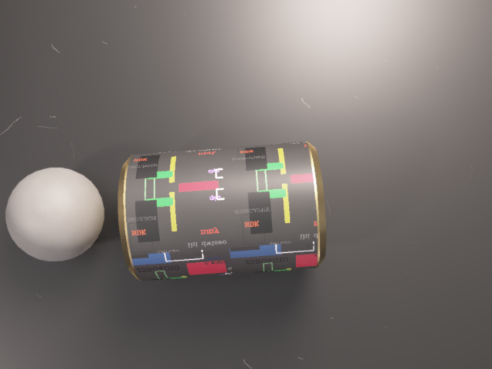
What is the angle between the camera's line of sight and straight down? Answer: 6°.
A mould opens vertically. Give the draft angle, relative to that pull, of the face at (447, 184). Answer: 90°.
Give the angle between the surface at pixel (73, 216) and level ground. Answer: 38°.
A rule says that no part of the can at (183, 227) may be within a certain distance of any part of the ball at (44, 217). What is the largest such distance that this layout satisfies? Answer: 19 mm.
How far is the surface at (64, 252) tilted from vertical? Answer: 25°.
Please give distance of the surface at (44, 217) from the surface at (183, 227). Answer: 82 mm.
